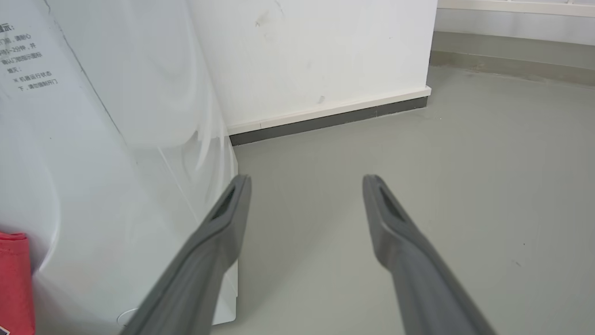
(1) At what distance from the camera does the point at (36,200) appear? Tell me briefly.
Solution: 30 centimeters.
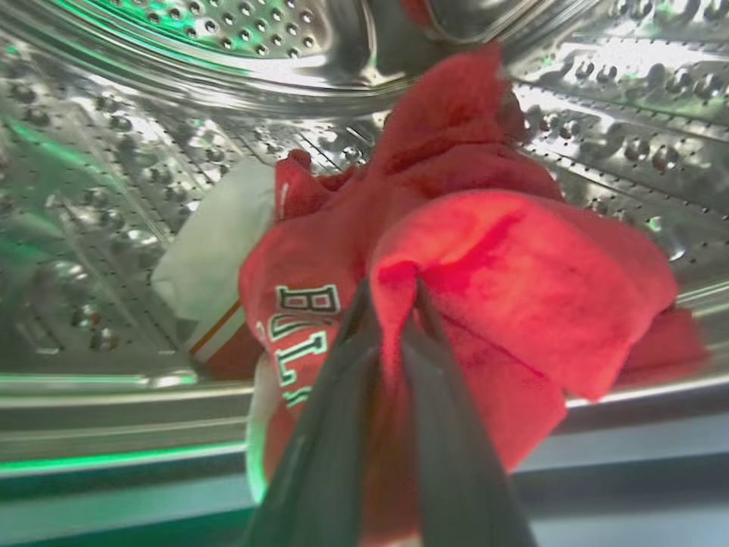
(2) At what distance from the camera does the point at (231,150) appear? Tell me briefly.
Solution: 30 centimeters.
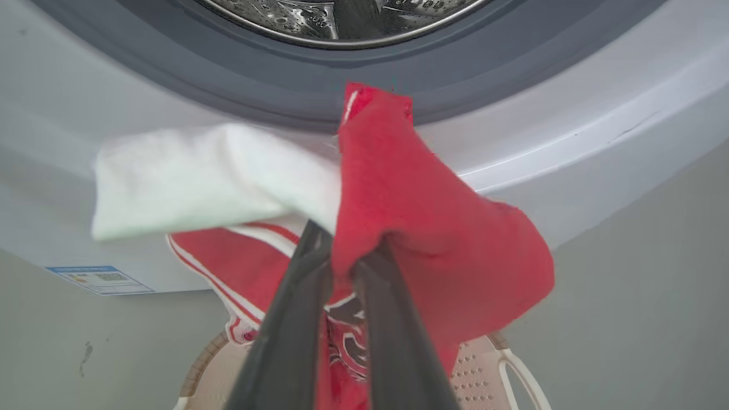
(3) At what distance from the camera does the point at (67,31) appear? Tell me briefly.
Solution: 14 centimeters.
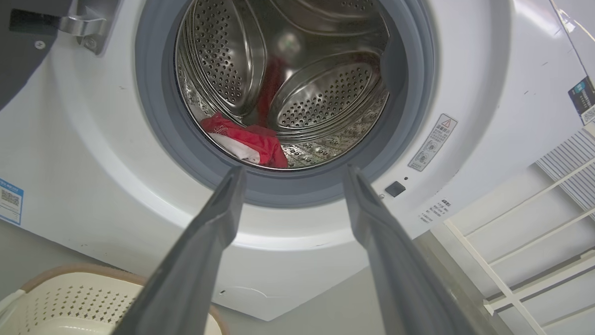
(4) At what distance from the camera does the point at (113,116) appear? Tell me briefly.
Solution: 30 centimeters.
